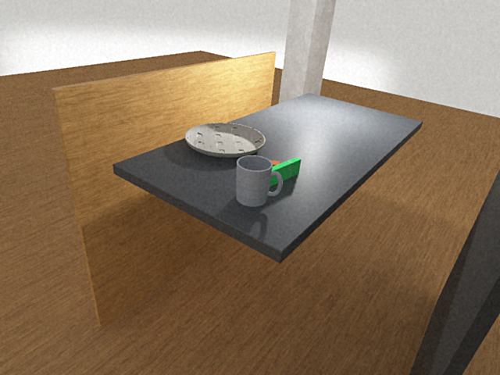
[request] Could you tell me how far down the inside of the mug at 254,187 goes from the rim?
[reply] approximately 8.4 cm
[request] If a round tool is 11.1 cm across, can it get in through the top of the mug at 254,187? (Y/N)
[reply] N
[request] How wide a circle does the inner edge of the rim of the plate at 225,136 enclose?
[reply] approximately 23.1 cm
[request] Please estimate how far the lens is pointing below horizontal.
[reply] approximately 30 degrees
